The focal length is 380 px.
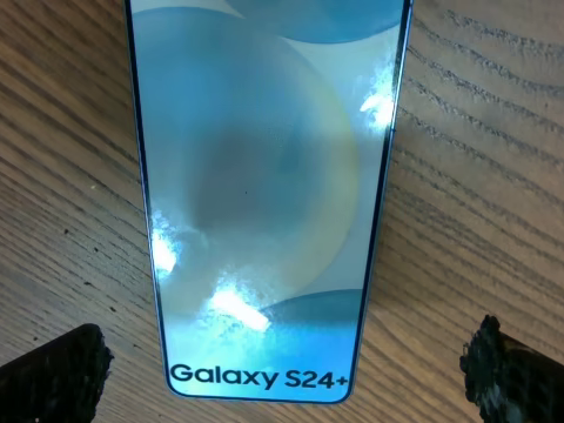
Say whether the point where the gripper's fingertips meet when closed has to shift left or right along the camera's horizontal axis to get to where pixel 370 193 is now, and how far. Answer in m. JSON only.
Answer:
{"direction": "right", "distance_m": 0.025}

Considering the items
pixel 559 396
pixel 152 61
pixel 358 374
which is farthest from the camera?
pixel 358 374

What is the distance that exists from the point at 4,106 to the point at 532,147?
16.7 cm

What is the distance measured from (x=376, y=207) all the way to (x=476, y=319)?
0.227 feet

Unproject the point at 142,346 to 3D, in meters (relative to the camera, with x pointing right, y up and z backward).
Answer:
(-0.057, -0.055, -0.157)

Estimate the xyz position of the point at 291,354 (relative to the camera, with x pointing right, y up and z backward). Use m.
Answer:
(0.004, -0.054, -0.144)

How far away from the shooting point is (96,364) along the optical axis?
0.094 m

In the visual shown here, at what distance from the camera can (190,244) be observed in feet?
0.417

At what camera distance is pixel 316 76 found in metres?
0.105

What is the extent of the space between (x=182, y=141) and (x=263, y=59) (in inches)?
1.32

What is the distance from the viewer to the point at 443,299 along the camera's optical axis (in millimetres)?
143

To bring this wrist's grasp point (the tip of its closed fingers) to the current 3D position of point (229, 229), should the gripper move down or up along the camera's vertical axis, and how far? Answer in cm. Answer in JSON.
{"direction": "up", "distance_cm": 2.8}

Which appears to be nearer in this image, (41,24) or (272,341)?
(41,24)

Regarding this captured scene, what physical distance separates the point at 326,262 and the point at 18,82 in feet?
0.362

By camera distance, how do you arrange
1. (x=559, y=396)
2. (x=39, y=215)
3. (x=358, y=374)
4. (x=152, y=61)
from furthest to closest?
(x=358, y=374) > (x=39, y=215) > (x=152, y=61) > (x=559, y=396)

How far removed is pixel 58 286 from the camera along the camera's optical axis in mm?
146

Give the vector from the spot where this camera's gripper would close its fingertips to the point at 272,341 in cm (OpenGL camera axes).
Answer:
(-0.6, -1.4, -4.7)

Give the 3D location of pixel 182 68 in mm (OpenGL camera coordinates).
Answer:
(-27, 39, -106)

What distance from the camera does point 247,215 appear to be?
0.122 metres

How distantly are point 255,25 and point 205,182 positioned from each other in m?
0.047

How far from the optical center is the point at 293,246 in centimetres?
12.6

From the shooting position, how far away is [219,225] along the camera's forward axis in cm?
12.4

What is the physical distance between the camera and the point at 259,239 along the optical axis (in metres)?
0.125

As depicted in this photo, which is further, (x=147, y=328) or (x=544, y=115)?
(x=147, y=328)

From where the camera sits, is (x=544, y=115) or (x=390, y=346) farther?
(x=390, y=346)

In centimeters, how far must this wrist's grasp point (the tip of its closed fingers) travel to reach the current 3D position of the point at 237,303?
4.5
